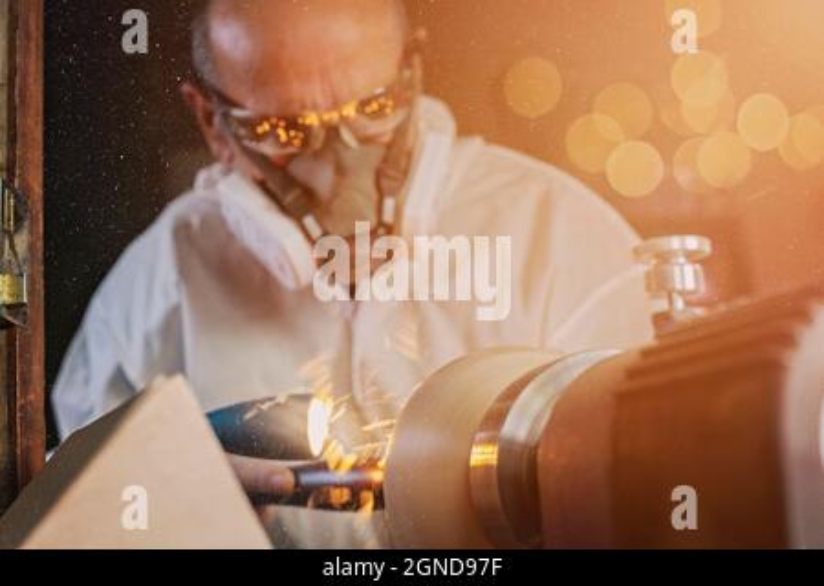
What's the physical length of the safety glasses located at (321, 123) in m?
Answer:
0.15
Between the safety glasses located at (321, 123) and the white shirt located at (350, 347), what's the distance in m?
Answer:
0.18
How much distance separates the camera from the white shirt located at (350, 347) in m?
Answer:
1.21
